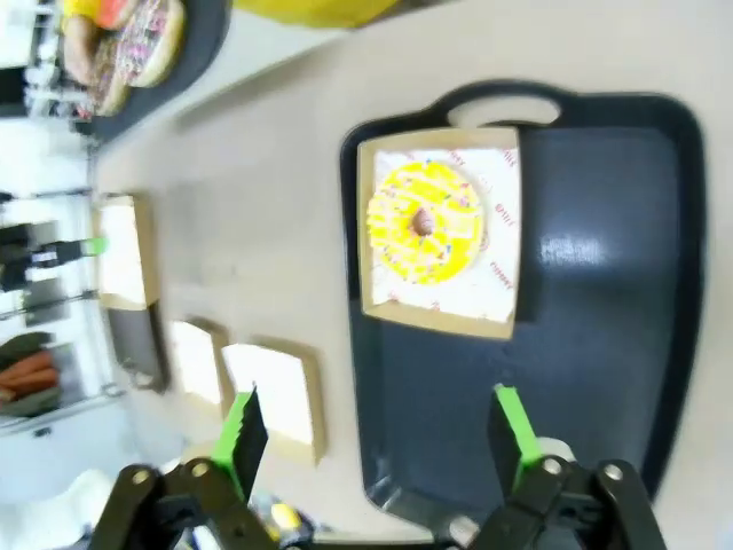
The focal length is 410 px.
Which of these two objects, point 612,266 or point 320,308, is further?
point 320,308

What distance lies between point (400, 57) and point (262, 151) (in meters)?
0.200

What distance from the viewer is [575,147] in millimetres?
257

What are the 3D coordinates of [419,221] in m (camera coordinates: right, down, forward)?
(0.038, -0.048, 0.306)

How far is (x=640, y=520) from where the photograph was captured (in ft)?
0.216

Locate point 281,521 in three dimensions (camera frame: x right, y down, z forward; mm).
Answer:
(-194, 525, 810)

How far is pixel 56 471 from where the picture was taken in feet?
9.712

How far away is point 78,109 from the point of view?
2.554 m

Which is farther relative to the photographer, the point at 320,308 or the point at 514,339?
the point at 320,308

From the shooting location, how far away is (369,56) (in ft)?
1.128

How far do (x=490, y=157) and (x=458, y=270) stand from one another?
0.086 metres

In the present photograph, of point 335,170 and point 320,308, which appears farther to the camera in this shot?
point 320,308

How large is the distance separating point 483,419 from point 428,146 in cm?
23.2

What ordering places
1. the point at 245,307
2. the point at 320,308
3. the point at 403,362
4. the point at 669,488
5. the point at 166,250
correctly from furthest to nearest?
the point at 166,250 > the point at 245,307 > the point at 320,308 > the point at 403,362 > the point at 669,488

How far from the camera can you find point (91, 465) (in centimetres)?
328.1

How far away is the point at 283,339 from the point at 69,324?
3.912m

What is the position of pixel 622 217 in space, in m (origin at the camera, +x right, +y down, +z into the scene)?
(0.175, -0.047, 0.247)

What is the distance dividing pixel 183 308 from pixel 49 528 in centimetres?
59.8

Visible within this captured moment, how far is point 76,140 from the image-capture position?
3148 millimetres

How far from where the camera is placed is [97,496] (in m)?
0.699

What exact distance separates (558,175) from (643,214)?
67mm

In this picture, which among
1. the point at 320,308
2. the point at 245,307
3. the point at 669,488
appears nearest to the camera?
the point at 669,488

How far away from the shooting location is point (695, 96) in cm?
19.6
